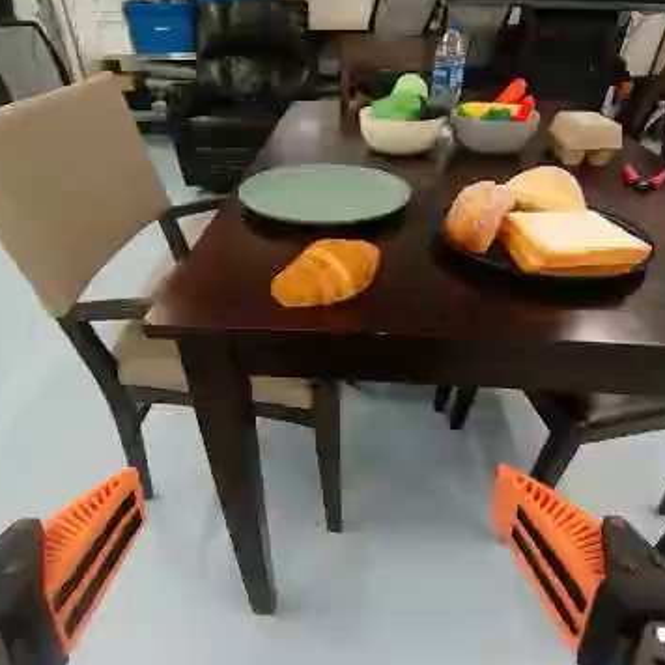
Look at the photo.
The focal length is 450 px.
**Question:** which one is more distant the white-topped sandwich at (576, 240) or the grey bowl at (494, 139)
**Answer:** The grey bowl is further.

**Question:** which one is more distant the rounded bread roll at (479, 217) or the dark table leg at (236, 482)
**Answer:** The dark table leg is further.

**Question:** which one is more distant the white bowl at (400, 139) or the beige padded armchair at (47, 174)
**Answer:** The white bowl is further.

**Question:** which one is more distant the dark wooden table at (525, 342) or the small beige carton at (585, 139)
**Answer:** The small beige carton is further.

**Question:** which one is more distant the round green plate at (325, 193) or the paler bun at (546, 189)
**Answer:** The round green plate is further.

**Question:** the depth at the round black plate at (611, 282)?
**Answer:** I'd say 48.7 cm.

